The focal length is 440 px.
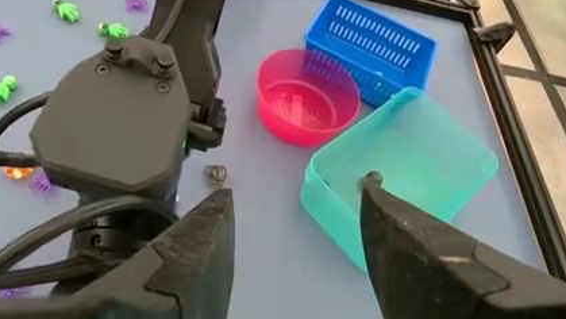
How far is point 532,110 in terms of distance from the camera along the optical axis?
1931mm

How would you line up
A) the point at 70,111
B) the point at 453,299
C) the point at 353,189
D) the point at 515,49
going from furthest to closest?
the point at 515,49, the point at 353,189, the point at 70,111, the point at 453,299

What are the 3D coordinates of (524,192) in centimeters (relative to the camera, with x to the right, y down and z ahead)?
(28.8, 3.9, 54.1)

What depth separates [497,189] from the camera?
53.8 cm

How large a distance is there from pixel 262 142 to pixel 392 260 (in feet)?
1.300

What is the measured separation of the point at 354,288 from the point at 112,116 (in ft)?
1.018

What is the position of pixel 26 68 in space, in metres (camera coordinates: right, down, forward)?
(-0.277, -0.098, 0.448)

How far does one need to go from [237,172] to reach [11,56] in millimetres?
278

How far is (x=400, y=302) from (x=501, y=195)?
1.662 feet

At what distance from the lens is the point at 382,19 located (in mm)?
573

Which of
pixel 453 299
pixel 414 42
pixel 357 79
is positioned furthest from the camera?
pixel 414 42

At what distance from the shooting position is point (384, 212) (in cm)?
9.1

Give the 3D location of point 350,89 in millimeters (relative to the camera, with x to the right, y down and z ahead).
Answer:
(77, -81, 511)

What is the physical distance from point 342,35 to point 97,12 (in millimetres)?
321

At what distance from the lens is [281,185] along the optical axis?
1.501 feet

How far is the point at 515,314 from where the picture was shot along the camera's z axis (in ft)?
0.181

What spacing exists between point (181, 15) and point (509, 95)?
0.518 meters

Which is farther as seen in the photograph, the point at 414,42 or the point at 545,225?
the point at 414,42

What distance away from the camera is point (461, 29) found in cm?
69.9

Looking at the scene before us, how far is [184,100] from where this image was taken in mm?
194

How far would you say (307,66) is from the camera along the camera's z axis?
0.532m

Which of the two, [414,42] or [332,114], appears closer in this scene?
[332,114]

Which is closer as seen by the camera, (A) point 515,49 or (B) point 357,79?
(B) point 357,79
